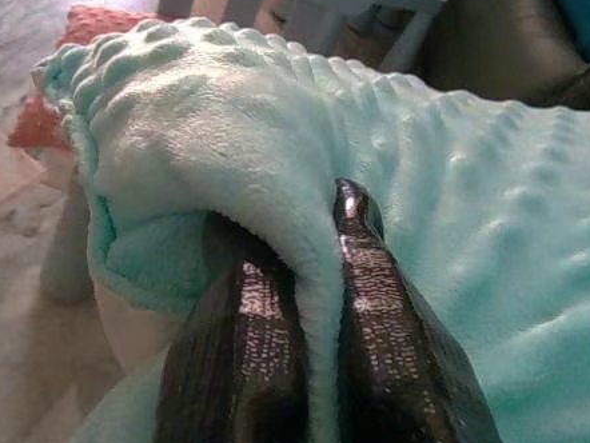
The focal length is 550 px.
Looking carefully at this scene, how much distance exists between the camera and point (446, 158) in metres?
0.147

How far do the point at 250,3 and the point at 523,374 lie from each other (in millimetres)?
667

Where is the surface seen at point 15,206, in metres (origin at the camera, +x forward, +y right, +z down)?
(0.846, -0.452, -0.024)

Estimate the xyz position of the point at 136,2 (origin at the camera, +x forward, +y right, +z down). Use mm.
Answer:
(1237, -377, -525)

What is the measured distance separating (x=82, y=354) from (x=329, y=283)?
78.1 cm

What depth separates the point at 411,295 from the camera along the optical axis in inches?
2.73

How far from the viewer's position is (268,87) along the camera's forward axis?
102 millimetres

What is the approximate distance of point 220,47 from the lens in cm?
12.5

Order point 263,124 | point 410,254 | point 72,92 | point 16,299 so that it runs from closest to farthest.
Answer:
point 263,124
point 410,254
point 72,92
point 16,299

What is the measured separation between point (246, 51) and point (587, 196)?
9.4 cm

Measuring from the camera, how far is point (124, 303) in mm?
110

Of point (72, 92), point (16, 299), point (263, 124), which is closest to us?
point (263, 124)

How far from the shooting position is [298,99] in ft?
0.353

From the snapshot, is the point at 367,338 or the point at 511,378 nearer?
the point at 367,338

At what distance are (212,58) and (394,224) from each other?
5.5 centimetres

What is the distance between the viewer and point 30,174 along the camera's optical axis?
88.4 centimetres

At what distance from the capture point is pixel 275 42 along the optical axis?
14.8 cm

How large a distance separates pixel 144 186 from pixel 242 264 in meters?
0.032

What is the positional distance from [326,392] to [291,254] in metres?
0.017

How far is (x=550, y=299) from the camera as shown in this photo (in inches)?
4.36

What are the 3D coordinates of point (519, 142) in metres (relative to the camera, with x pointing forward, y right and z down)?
(0.164, 0.067, -0.024)

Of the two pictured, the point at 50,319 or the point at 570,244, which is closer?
the point at 570,244
